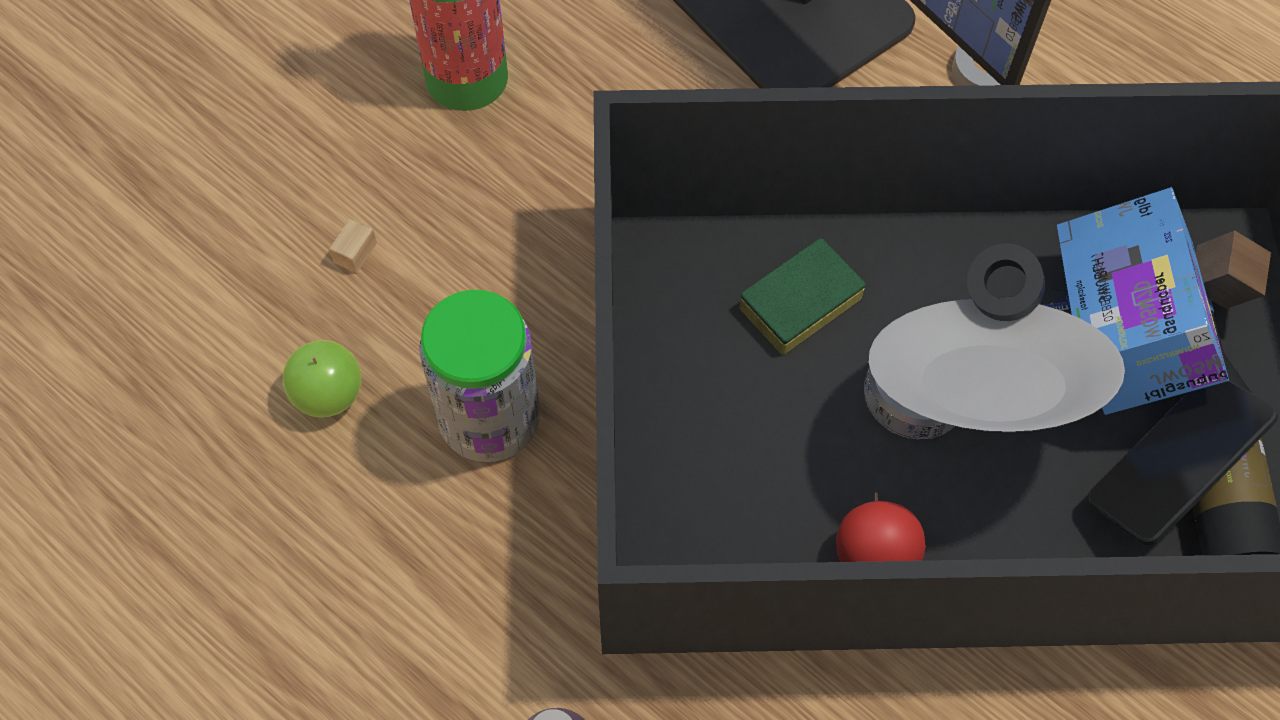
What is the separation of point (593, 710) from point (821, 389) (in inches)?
12.72

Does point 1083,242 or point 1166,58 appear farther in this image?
point 1166,58

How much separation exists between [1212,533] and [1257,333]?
0.710ft

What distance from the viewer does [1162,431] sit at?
1.194 meters

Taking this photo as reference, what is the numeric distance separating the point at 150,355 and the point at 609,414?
1.448 feet

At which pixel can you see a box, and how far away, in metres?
(1144, 297), 1.173 metres

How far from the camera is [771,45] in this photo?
1415mm

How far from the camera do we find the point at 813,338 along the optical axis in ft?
4.223

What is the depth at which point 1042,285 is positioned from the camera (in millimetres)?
1185

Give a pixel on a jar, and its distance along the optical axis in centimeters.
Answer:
(480,374), 110.8 centimeters

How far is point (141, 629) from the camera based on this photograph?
46.28 inches

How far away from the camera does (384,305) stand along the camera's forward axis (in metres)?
1.302

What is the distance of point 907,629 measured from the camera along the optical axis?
1126 millimetres

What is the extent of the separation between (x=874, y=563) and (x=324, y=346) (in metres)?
0.478

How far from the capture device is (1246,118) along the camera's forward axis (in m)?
1.225

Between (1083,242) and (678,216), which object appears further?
(678,216)

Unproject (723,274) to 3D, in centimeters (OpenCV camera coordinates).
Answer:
(7.1, -7.3, 131.4)

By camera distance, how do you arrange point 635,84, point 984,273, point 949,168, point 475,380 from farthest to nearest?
point 635,84 > point 949,168 > point 984,273 > point 475,380

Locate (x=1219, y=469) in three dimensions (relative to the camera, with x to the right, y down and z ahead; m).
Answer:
(0.434, 0.082, 1.151)
